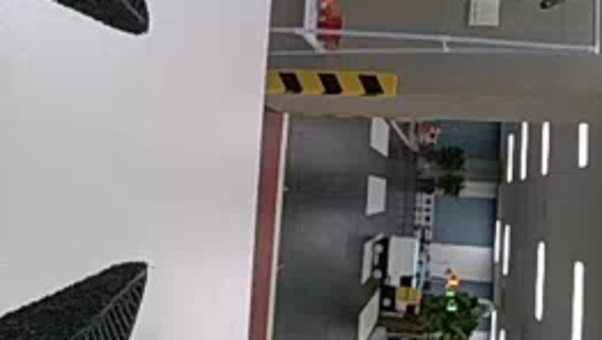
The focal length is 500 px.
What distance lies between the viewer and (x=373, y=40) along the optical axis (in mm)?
2200

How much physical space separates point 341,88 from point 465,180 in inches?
397.53

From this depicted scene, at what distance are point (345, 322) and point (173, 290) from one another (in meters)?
5.583

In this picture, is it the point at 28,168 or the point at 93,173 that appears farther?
the point at 93,173

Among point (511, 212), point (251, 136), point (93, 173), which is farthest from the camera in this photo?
point (511, 212)

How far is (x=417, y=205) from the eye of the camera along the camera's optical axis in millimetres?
11915

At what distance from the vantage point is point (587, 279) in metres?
5.601

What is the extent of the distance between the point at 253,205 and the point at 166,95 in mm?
238

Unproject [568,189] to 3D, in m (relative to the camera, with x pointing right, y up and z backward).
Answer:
(3.750, -0.276, -6.683)

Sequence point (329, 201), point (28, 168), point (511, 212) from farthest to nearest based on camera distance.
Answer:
point (511, 212) > point (329, 201) > point (28, 168)

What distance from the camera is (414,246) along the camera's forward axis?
7.364 meters

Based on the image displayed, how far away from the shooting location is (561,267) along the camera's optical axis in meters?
6.860

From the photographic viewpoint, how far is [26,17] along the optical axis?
0.961 feet

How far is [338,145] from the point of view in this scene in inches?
194.54

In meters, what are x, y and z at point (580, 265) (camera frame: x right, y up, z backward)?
(3.412, -1.168, -5.850)

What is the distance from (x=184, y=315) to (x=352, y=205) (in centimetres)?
540.0

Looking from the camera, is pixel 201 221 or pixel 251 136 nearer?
pixel 201 221

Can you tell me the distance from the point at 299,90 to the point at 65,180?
203.8 centimetres

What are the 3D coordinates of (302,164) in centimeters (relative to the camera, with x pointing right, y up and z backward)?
(1.8, 4.6, -373.1)

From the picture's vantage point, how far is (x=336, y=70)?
226.0cm

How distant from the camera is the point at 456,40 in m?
1.830

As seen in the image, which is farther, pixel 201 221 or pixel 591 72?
pixel 591 72

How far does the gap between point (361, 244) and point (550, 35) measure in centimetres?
484.5
